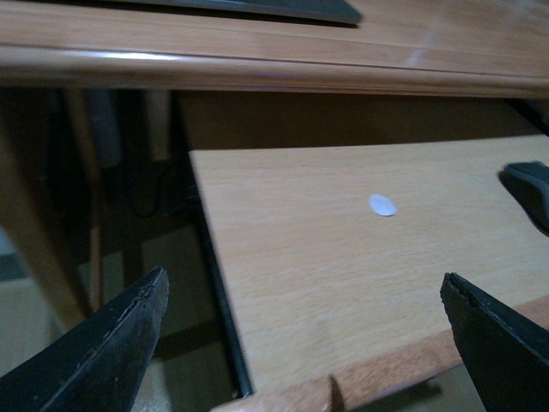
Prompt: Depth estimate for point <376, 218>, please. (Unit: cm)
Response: Looks like 28.1 cm.

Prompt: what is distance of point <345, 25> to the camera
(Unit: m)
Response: It's roughly 0.319 m from the lens.

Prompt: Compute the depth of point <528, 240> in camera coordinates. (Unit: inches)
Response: Its depth is about 12.3 in.

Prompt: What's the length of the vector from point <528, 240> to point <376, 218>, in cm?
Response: 15.6 cm

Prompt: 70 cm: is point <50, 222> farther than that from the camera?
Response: No.

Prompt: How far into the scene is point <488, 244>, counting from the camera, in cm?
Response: 29.6 cm, roughly.

